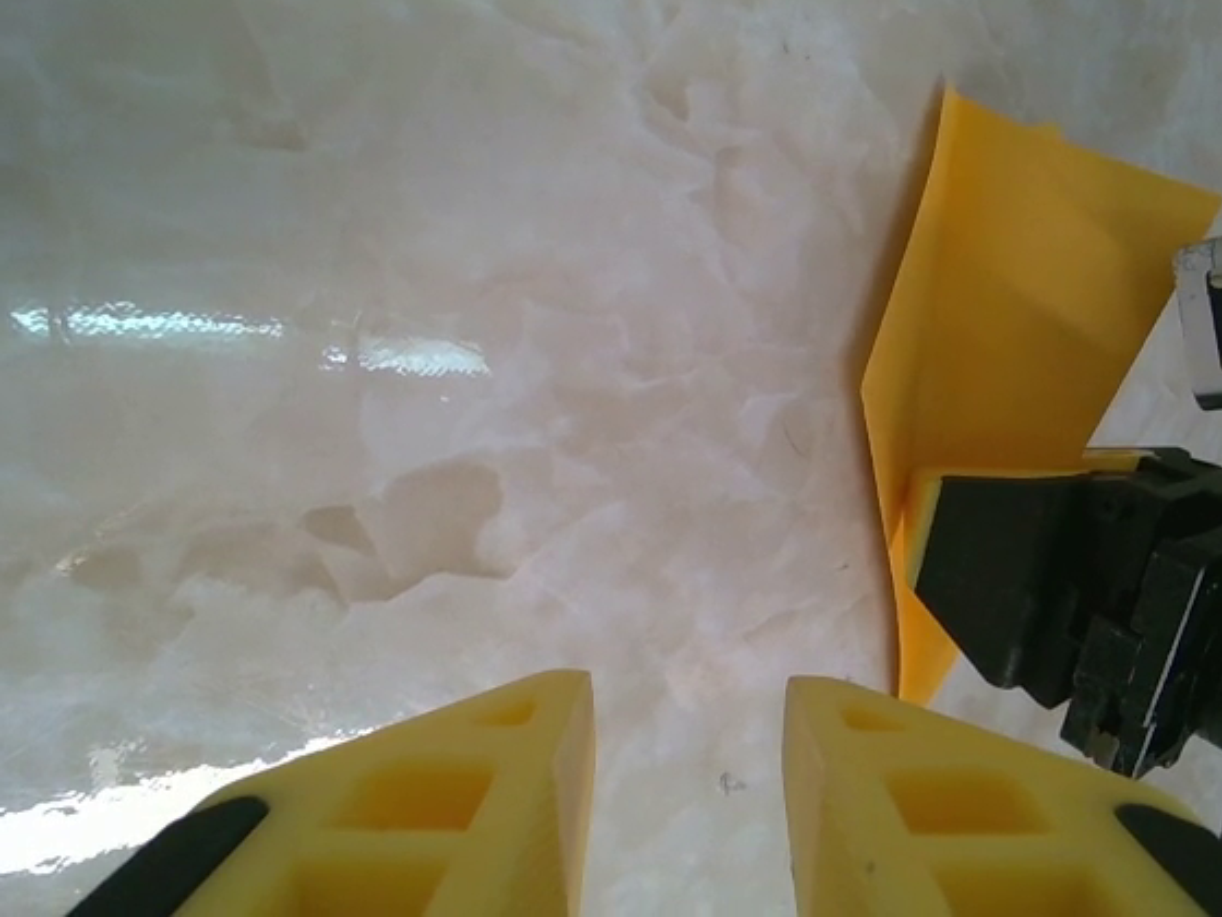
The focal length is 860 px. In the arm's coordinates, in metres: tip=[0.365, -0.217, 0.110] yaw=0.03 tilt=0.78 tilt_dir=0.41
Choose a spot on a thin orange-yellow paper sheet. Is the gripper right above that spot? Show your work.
Thin orange-yellow paper sheet: at (1035, 278)
Spot straight below the gripper: (350, 507)
Offset right in the image: about 0.181 m
Offset up in the image: about 0.040 m
Image right, in the arm's axes = (cos(yaw), sin(yaw)) = (cos(0.03), sin(0.03)) = (1.000, 0.030)
Image up, in the arm's axes = (-sin(yaw), cos(yaw)) = (-0.030, 1.000)
Move = offset right * image right + offset up * image up = 0.181 * (1.000, 0.030) + 0.040 * (-0.030, 1.000) = (0.180, 0.045) m
Goal = tip + move = (0.365, -0.217) + (0.180, 0.045) = (0.545, -0.172) m
Distance to move = sqrt(0.180^2 + 0.045^2) = 0.186 m
Lined up (within 0.02 m)? 0.186 >= 0.02, so no
